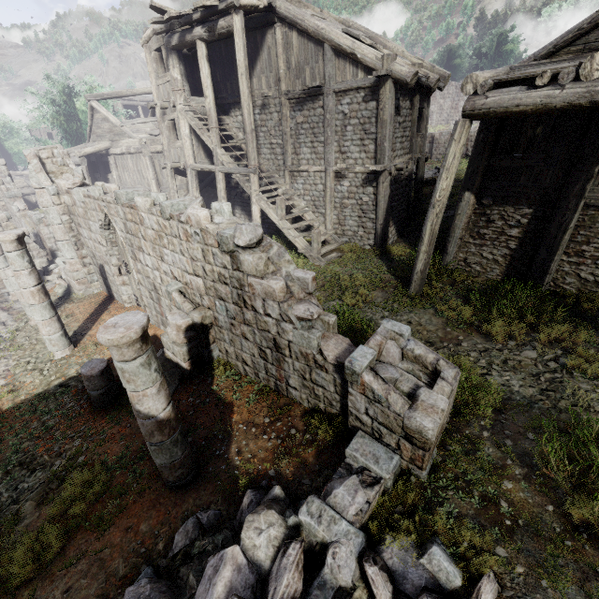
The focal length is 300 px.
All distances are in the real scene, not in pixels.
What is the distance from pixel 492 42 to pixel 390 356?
84449 millimetres

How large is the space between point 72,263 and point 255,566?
1357 cm

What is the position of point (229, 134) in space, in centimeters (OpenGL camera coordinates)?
(-371, 880, -1595)

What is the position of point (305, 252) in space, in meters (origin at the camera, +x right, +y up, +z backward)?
(0.26, 2.02, -12.80)

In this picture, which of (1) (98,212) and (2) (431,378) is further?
(1) (98,212)

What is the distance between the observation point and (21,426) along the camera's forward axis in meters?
6.94

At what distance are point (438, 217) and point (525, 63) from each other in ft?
14.7

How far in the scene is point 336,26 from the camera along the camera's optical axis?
41.1ft

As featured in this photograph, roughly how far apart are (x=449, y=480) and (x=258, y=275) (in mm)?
4406

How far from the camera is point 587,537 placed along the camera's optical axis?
3.50 metres

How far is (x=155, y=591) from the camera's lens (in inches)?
134

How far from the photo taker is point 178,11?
1144 centimetres

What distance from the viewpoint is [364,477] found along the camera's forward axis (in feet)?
13.8

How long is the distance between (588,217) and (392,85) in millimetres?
7284

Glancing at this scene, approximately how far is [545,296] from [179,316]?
952 centimetres

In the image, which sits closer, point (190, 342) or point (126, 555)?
point (126, 555)

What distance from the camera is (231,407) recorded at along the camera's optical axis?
6676 millimetres

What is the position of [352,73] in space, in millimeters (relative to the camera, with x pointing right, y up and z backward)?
(1963, 8390, -11117)

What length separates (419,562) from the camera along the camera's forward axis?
11.4 feet

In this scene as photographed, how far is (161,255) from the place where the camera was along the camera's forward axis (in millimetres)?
7961

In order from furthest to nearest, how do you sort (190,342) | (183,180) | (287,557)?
(183,180) → (190,342) → (287,557)

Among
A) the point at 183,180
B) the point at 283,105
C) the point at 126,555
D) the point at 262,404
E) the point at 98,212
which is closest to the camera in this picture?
the point at 126,555

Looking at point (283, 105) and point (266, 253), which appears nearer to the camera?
point (266, 253)
